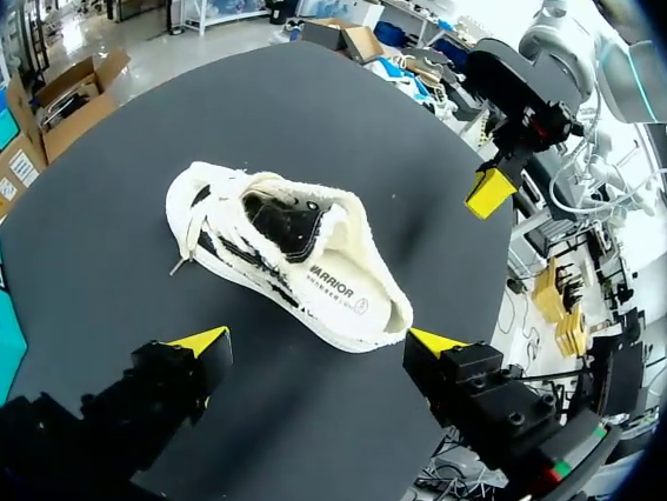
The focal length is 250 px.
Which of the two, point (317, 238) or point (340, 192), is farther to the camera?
point (340, 192)

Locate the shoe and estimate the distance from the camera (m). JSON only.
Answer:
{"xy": [287, 256], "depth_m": 0.146}

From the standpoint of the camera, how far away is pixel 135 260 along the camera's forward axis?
0.195 metres

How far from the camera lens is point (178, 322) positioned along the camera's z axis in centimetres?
19.1

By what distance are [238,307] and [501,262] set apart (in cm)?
41.7

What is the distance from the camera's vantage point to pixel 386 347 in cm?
24.8

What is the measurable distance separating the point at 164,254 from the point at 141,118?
24.6 centimetres

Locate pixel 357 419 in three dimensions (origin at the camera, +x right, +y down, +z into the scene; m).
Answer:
(0.026, 0.170, 0.208)

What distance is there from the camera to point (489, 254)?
362mm

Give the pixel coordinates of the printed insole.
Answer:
[339,294]

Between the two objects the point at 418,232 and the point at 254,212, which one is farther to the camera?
the point at 418,232

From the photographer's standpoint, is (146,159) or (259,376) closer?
(259,376)

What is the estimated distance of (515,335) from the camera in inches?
54.19

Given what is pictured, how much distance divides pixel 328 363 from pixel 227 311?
0.109m

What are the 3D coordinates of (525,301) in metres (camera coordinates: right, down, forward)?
(1.551, 0.418, 1.535)

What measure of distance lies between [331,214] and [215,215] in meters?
0.090

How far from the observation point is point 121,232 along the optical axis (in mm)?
198

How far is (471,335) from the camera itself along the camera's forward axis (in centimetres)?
28.9

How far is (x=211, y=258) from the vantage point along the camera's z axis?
0.202 m
